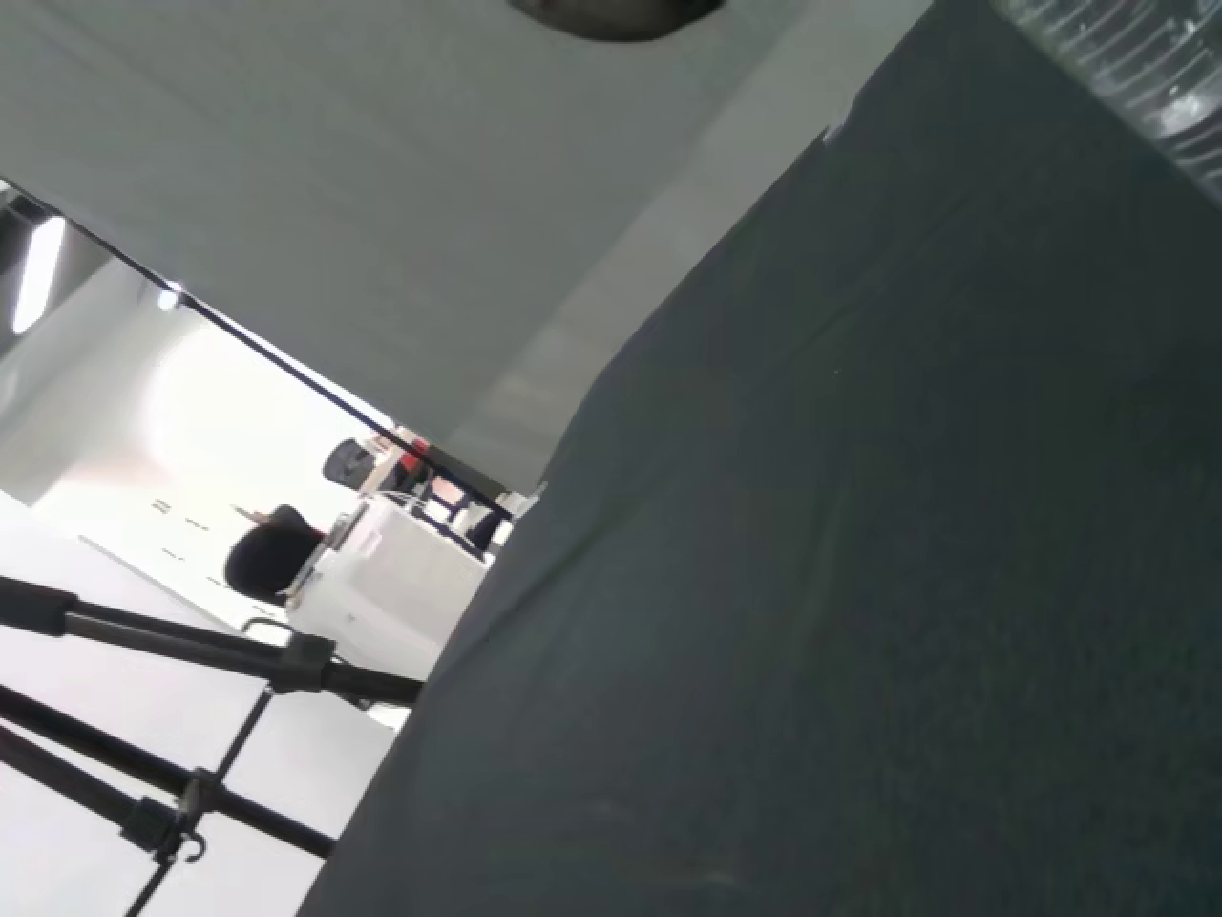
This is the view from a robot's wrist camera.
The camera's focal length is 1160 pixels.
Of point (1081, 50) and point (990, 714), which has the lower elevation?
point (990, 714)
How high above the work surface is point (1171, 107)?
6.6 cm
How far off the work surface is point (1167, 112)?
6.6 cm
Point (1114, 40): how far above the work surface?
7.8 cm
